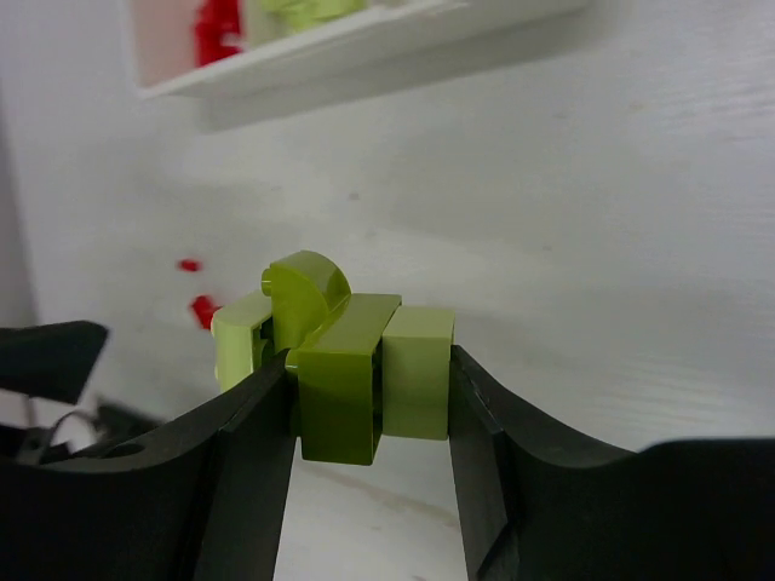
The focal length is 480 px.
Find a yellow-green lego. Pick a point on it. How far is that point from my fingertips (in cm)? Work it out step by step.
Where the fingertips would meet: pixel (372, 355), depth ≈ 14.9 cm
Yellow-green lego: pixel (418, 338), depth ≈ 12.7 cm
Forward = object depth − fingertip depth = 12.7 − 14.9 = -2.2 cm
Right of the fingertips ≈ 1.3 cm
Down from the fingertips ≈ -0.7 cm
Total distance = √(forward² + right² + down²) = √((-2.2)² + 1.3² + (-0.7)²) = 2.6 cm
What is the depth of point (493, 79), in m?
0.24
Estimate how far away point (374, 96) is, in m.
0.28
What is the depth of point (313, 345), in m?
0.12
